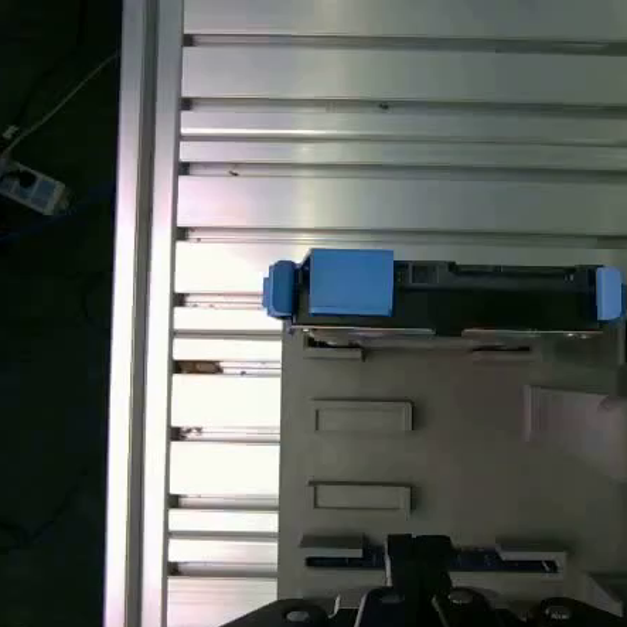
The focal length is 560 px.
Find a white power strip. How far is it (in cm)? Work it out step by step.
Position in the image: (44, 194)
Opposite edges: (4, 194), (19, 162)
Size in the image = √((19 − 4)² + (194 − 162)²) = 35 px
True size ≈ 7.2 cm
Depth = focal length × true size ÷ size in the image = 560 × 7.2 ÷ 35 = 115.2 cm
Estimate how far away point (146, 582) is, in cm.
32.6
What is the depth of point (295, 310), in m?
0.174
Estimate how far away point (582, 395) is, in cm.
22.8
